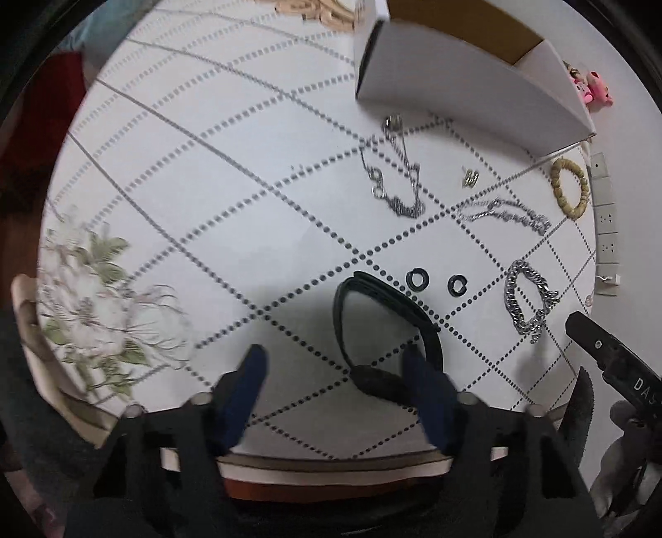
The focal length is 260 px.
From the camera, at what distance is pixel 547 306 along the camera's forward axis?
0.516 feet

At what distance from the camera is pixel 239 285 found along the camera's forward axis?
0.431 feet

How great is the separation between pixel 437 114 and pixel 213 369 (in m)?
0.22

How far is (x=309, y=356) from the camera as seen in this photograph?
0.14m

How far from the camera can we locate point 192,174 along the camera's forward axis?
126 mm

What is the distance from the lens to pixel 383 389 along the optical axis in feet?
0.42

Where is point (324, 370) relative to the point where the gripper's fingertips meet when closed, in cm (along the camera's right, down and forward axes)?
(-0.5, 1.5, 0.7)

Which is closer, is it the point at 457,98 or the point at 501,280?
the point at 457,98

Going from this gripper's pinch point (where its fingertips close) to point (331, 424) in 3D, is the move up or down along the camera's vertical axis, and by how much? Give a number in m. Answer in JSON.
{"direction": "down", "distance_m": 0.053}

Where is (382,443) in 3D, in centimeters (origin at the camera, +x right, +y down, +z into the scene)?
(3.3, 10.9, 14.4)

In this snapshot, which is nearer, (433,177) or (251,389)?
(251,389)

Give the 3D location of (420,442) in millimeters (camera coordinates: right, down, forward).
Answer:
(62, 115, 148)

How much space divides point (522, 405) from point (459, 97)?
9.88 inches

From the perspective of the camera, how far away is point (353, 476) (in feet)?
0.49

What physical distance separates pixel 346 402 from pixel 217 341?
0.08 meters

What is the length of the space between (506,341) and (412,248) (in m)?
0.10

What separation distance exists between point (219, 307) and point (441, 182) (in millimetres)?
153

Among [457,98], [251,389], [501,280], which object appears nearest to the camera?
[251,389]

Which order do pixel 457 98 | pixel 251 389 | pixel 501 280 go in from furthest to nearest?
pixel 501 280, pixel 457 98, pixel 251 389

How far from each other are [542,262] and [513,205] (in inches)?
2.15

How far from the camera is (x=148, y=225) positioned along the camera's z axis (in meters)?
0.12

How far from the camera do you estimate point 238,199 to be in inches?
5.10

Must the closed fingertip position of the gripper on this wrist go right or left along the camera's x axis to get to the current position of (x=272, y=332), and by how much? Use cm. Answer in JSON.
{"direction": "left", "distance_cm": 3.3}

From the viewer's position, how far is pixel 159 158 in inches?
4.79

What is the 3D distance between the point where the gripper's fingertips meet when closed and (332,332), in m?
0.01

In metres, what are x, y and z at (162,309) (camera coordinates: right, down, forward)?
(-0.102, 0.017, 0.126)
